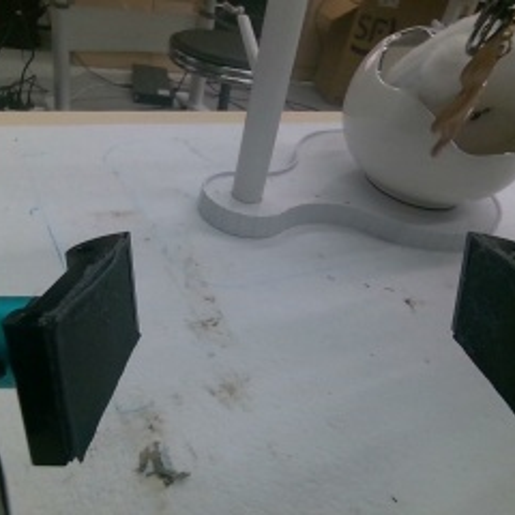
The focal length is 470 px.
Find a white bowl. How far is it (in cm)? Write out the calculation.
Position in the image: (455, 177)
Opposite edges: (357, 73), (505, 186)
Size in pixels = √((505 − 357)² + (186 − 73)²) = 186 px
True size ≈ 12.5 cm
Distance = focal length × true size / size in pixels = 470 × 12.5 / 186 = 31.6 cm
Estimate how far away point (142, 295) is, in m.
0.225
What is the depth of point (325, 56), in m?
2.742
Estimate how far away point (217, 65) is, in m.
1.089
